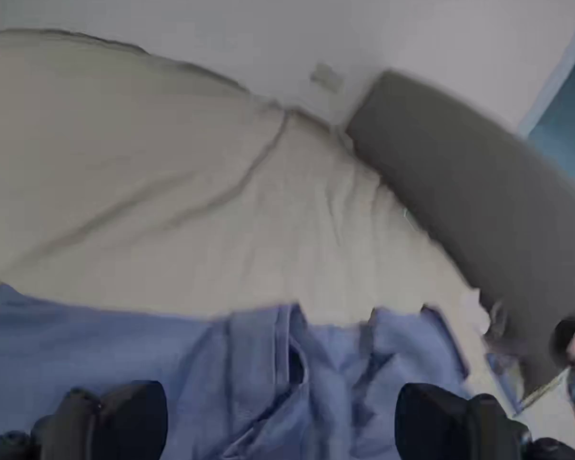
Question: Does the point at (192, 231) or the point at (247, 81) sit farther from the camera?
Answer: point at (247, 81)

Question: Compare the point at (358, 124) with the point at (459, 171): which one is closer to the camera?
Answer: point at (459, 171)

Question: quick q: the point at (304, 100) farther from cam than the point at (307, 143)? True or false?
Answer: True.

